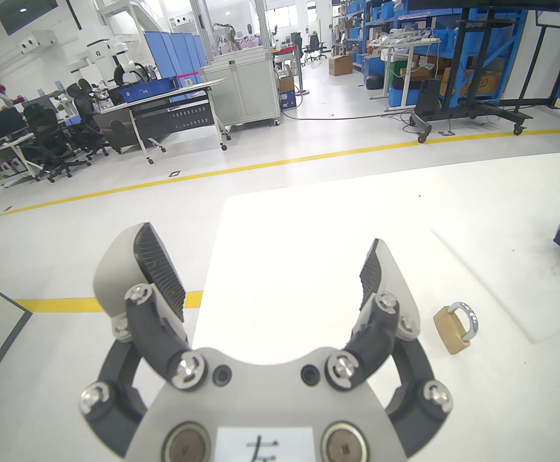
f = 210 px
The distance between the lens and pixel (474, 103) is 198 centimeters.
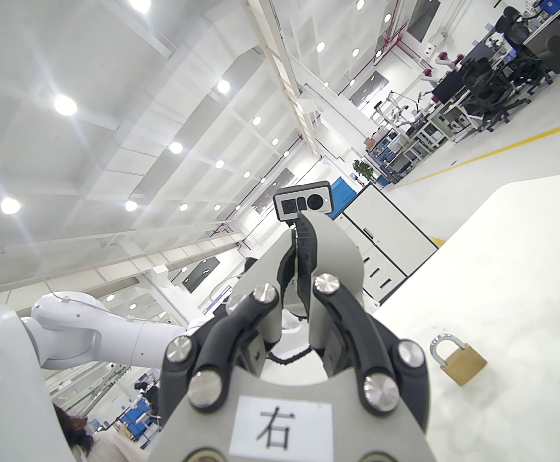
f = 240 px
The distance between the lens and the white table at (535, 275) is 27 centimeters.
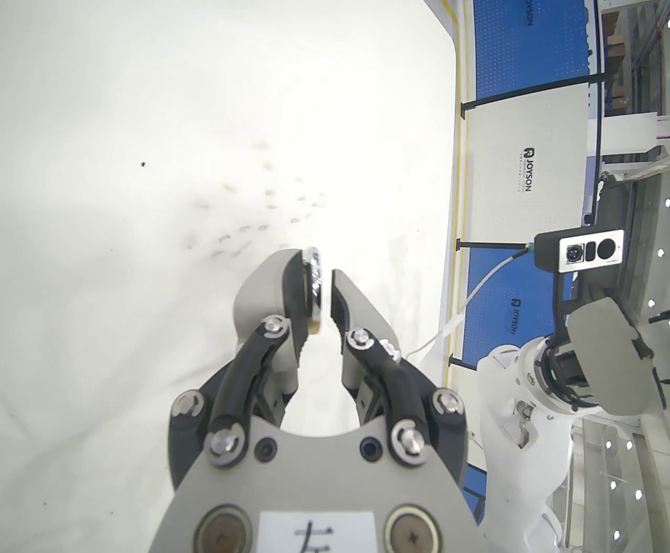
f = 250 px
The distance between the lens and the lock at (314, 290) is 11 centimeters.
